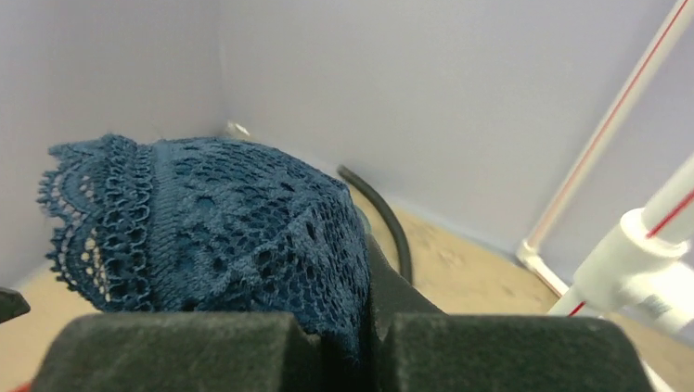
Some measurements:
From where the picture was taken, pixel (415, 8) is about 0.642 meters away.
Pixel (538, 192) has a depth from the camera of 0.715 meters.
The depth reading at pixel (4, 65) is 0.548 meters.
